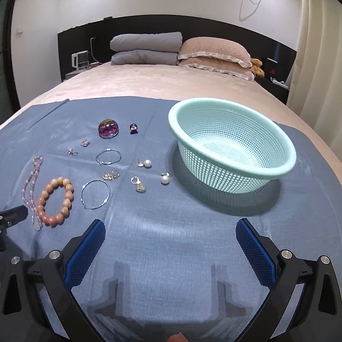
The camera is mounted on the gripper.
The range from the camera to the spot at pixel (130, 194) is 21 centimetres.
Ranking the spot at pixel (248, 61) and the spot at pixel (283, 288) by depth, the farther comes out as the spot at pixel (248, 61).
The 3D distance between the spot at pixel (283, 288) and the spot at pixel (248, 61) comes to 153 centimetres.
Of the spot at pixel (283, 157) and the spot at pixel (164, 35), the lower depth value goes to the spot at pixel (283, 157).
